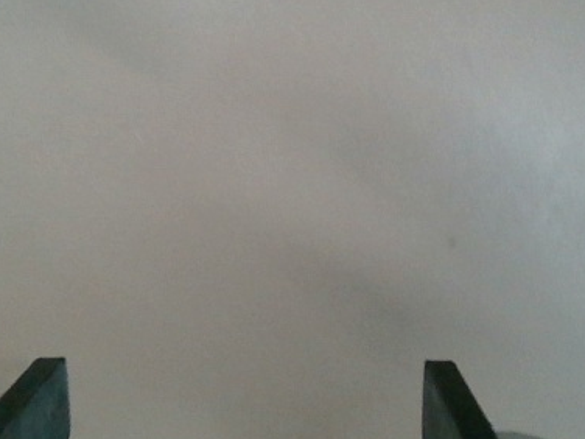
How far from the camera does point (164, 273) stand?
1.282 feet

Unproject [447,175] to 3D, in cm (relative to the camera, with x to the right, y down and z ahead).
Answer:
(9.5, -2.8, 37.3)

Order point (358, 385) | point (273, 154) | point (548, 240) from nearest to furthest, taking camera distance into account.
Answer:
point (273, 154)
point (548, 240)
point (358, 385)

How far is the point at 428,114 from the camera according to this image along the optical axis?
1.176 ft

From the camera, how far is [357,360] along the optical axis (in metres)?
0.419

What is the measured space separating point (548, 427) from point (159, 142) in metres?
0.338

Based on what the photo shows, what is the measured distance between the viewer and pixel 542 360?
425 millimetres

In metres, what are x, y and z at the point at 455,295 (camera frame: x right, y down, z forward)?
(0.107, 0.049, 0.404)

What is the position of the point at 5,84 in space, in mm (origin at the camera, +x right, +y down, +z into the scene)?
(-168, -79, 343)

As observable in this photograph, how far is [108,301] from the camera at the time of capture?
397 millimetres

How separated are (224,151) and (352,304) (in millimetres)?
132

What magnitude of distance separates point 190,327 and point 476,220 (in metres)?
0.198

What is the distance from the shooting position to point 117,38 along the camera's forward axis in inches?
13.20

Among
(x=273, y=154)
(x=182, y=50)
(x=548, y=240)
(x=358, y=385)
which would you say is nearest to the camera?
(x=182, y=50)

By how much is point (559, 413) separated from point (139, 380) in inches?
11.63

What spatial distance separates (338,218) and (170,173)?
10.8 cm

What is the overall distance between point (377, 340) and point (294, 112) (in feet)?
0.541

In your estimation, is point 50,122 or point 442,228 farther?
point 442,228

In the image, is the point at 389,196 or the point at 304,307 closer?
the point at 389,196

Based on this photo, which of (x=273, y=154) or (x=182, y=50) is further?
(x=273, y=154)

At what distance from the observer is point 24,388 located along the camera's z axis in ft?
0.448

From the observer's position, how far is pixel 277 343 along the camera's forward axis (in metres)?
0.412

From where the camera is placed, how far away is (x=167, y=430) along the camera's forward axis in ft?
1.428
